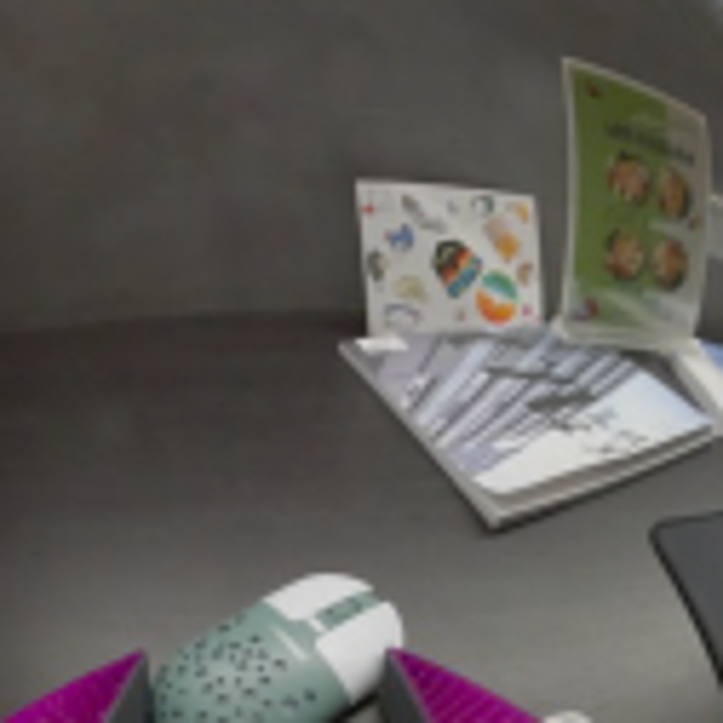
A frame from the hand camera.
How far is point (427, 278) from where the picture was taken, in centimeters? about 49.2 centimeters
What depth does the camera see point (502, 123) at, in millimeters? about 483 millimeters
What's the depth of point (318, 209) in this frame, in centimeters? about 50.4 centimeters
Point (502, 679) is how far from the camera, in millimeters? about 181 millimeters
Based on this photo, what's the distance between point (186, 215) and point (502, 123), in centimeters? about 35.0 centimeters
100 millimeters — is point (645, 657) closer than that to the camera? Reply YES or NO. NO
